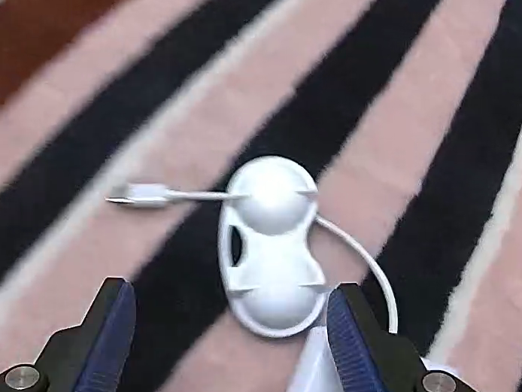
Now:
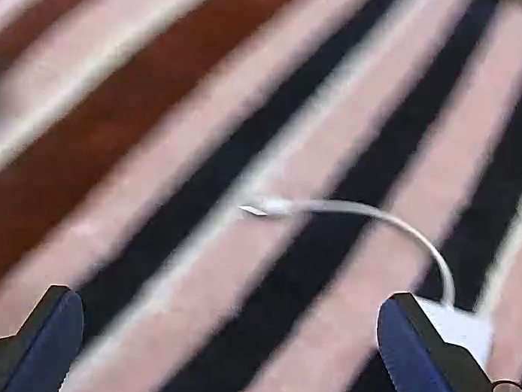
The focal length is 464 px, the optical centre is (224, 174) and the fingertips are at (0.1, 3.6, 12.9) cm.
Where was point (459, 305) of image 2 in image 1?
[406, 334]
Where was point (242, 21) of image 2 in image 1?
out of view
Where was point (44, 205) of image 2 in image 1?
out of view
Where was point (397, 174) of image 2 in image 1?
[334, 153]
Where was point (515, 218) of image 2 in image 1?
[485, 218]
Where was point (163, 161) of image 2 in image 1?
[20, 135]
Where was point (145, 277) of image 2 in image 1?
out of view
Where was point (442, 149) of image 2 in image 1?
[392, 123]
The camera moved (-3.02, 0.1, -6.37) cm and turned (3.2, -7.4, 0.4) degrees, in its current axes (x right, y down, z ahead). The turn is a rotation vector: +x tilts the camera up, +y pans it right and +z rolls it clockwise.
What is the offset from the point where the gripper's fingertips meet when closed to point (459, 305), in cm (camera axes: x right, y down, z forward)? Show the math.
In image 1: (406, 334)
Lens distortion: significant, but it mostly cancels in the depth
With the camera's turn undone = (406, 334) rotated by (-3.2, 7.4, -0.4) degrees = (486, 373)
Parallax in y = 373 - 305 = 68 px
Pixels from centre = 373 - 174 = 199 px
Depth = (focal length × move down - pixels from centre × move ahead) / parallax = (464 × 0.1 - 199 × (-6.37)) / 68 = (46.4 - (-1267.63)) / 68 = 1314.03 / 68 = 19.3 cm
Right of the camera ≈ 11.0 cm
Down from the camera ≈ 6.2 cm
From the fingertips = (right, down, depth) - fingertips = (11.0, 6.2, 19.3) - (0.1, 3.6, 12.9) = (10.9, 2.6, 6.4) cm
Between the fingers? no
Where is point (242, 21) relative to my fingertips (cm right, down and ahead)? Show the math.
In image 1: out of view, so can't triangulate
Depth by eye ≈ 32.2 cm
Right of the camera ≈ 1.3 cm
Down from the camera ≈ -11.0 cm
From the fingertips = (right, down, depth) - fingertips = (1.3, -11.0, 32.2) - (0.1, 3.6, 12.9) = (1.2, -14.6, 19.3) cm
Between the fingers? no
